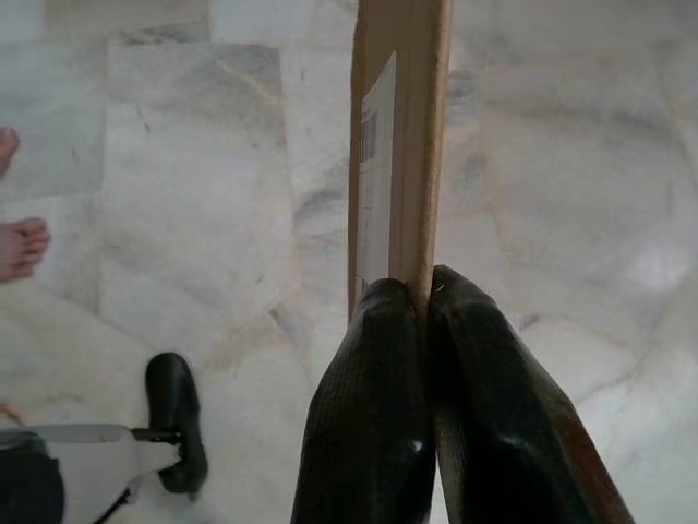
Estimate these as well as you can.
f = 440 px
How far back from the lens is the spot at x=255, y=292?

27.4 in.

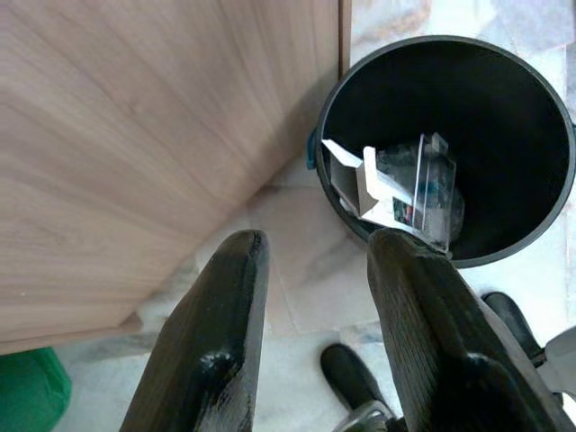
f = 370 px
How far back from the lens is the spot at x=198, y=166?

16.8 in.

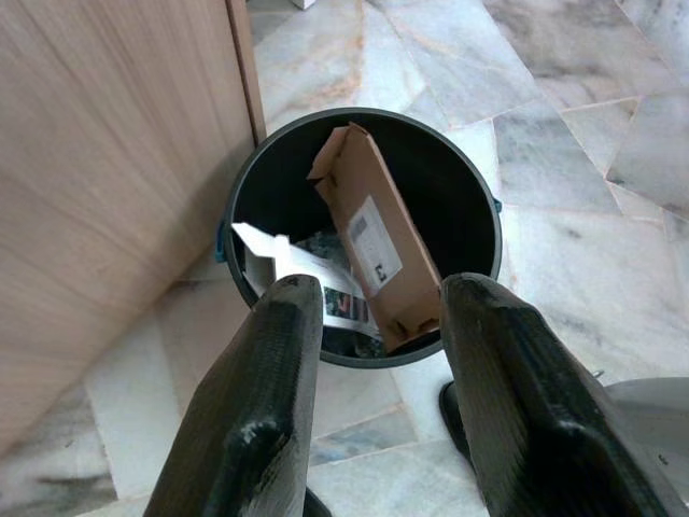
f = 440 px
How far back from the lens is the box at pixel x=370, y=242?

20.8 in.

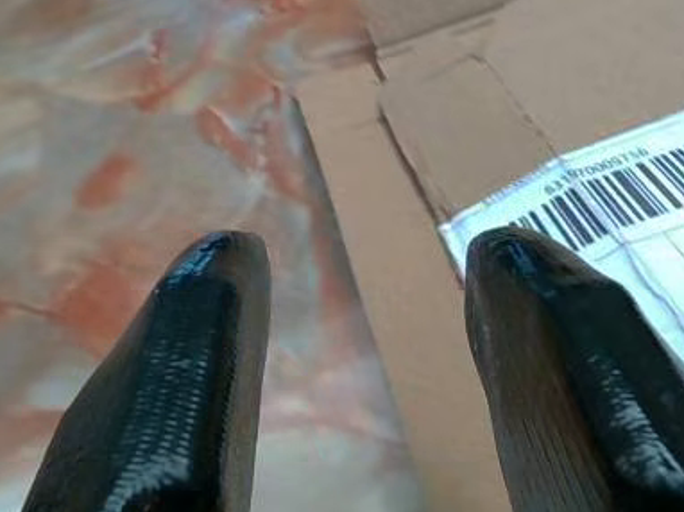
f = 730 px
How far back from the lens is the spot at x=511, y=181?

7.0 in.

